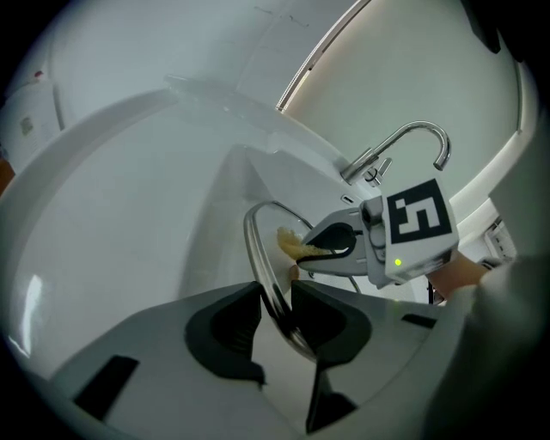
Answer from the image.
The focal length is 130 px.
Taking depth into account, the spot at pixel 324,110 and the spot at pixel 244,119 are 0.281 m apart.
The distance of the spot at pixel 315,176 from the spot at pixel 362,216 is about 0.156 m.
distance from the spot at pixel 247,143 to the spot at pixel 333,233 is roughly 0.204 m
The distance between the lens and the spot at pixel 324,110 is 0.329 m.
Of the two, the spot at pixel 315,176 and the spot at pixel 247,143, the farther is the spot at pixel 315,176.
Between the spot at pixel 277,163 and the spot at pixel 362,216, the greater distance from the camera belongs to the spot at pixel 277,163.
